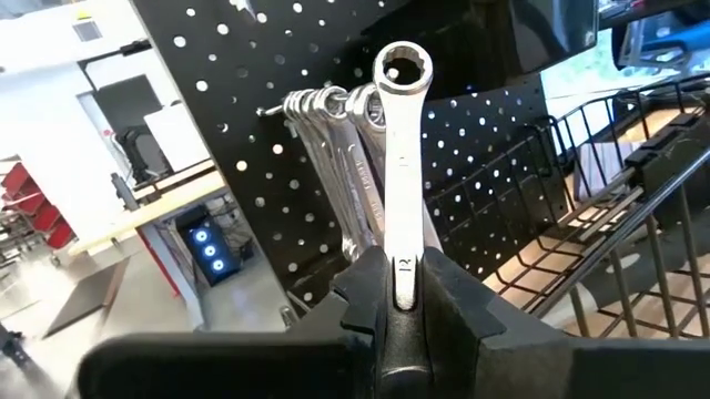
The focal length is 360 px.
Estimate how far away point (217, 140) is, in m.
0.218
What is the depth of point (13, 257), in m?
3.579
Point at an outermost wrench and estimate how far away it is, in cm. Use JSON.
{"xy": [401, 95], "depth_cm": 10.8}
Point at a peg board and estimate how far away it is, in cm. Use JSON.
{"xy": [245, 50], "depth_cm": 21.9}
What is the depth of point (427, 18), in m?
0.185
